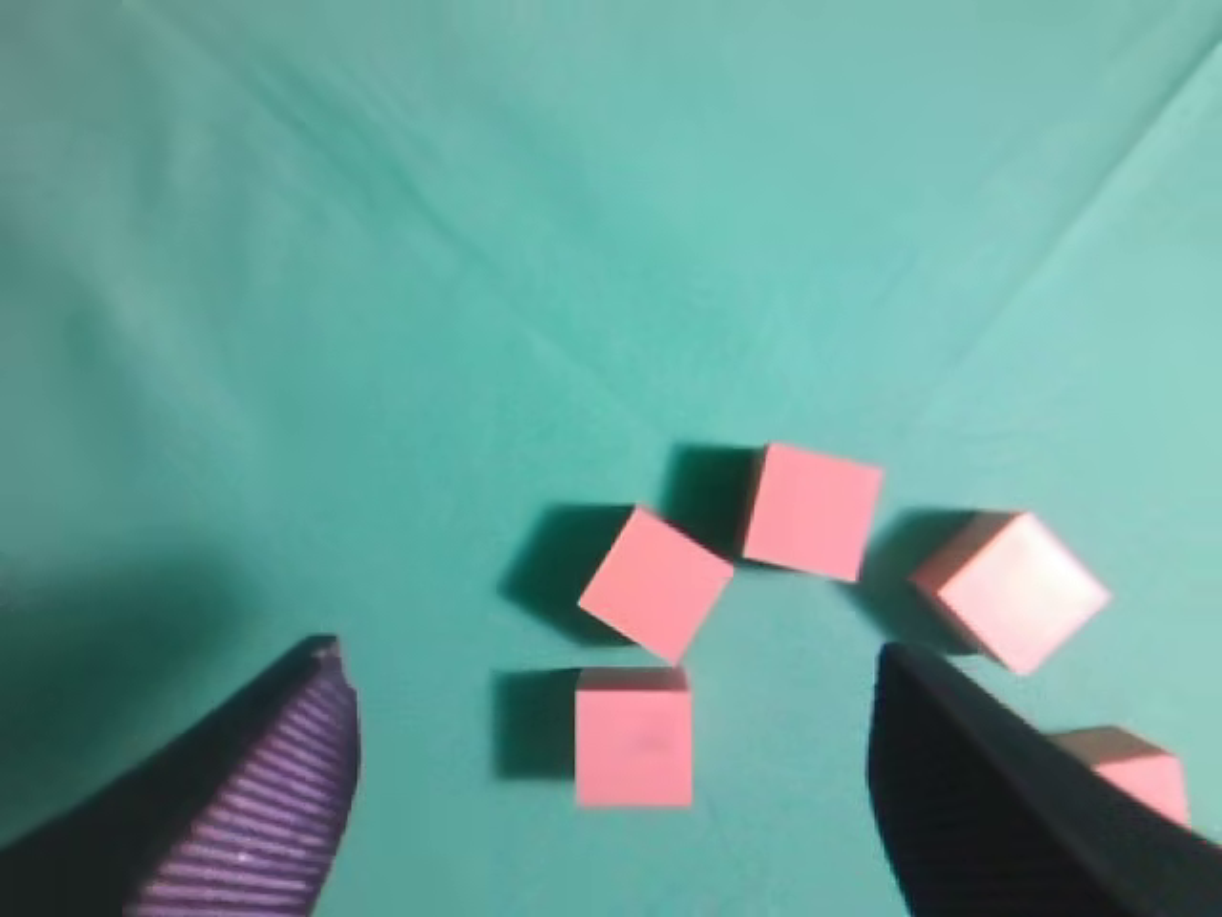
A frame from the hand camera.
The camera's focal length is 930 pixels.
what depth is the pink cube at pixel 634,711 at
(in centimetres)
About 23.9 cm.

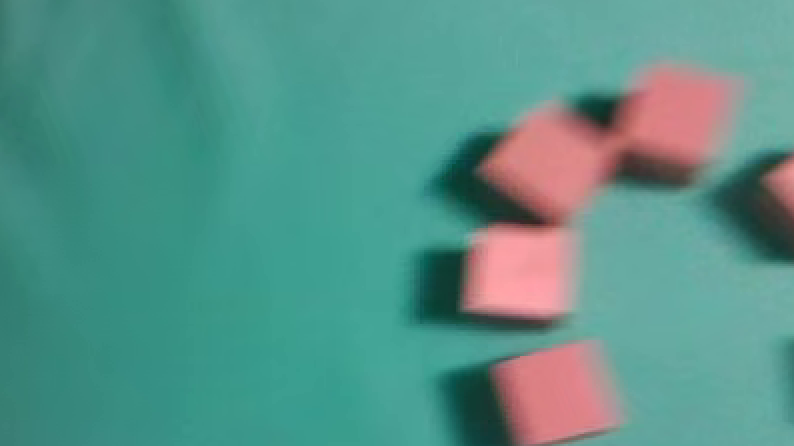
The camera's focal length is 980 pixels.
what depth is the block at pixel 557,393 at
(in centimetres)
About 33.6 cm.

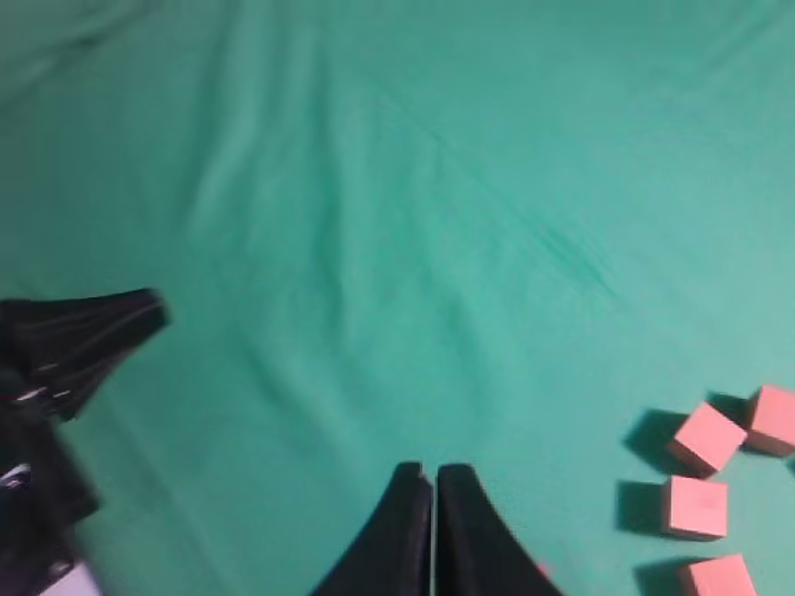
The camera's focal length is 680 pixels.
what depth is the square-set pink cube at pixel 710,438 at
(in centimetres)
About 40.3 cm.

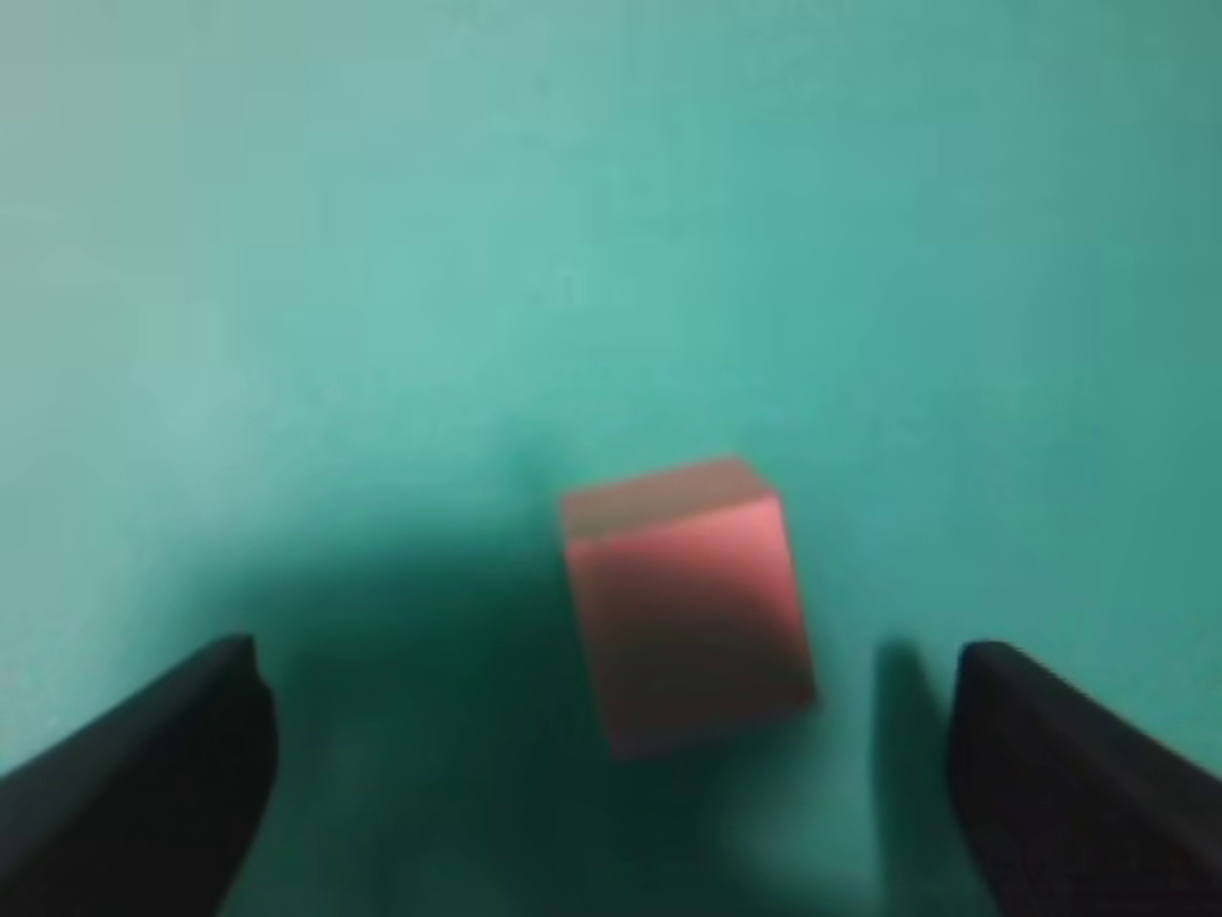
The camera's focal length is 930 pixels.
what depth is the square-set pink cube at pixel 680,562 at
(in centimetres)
About 12.6 cm.

